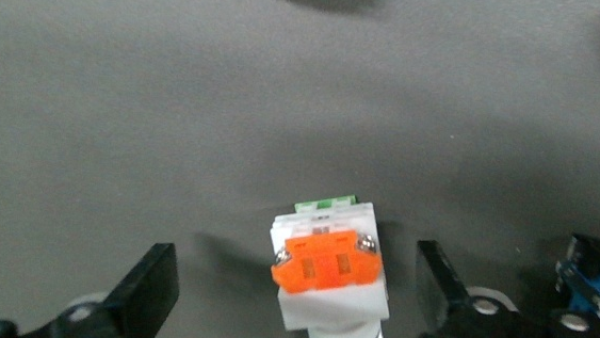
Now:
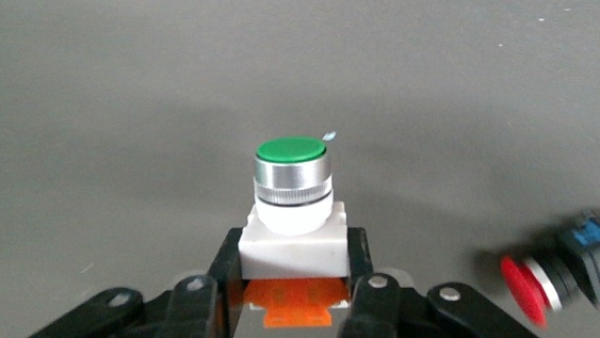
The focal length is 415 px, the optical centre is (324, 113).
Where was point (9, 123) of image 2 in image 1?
out of view
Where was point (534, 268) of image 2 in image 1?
out of view
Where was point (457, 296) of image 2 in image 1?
on the gripper
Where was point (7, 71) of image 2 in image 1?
out of view
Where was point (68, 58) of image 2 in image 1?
out of view
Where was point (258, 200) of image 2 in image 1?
moved
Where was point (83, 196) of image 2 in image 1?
out of view
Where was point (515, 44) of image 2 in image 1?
out of view
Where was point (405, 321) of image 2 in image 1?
on the gripper
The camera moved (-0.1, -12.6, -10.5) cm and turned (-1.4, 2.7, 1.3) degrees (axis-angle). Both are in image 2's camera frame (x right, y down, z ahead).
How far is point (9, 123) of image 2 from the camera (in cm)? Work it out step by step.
Same point in image 1: out of view, so can't triangulate
Depth by eye ~ 23.3 cm
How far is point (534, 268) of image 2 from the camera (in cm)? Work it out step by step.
Same point in image 1: out of view, so can't triangulate
Depth by eye ~ 22.5 cm
